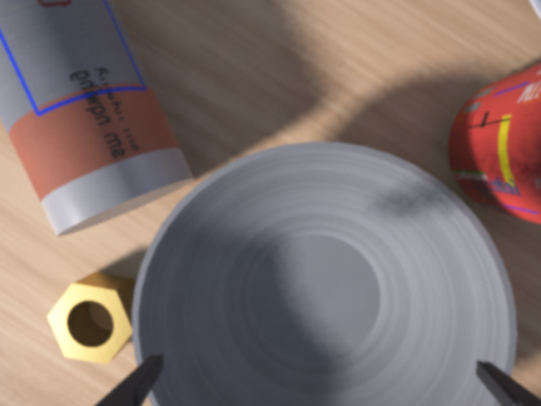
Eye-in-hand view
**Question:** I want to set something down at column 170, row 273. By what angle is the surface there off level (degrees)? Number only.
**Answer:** 49

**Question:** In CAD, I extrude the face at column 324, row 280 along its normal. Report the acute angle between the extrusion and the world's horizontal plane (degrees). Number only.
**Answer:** 90

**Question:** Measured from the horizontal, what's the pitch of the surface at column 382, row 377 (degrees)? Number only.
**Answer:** 42

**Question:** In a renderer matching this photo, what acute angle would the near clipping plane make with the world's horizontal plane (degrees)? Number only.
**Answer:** 8

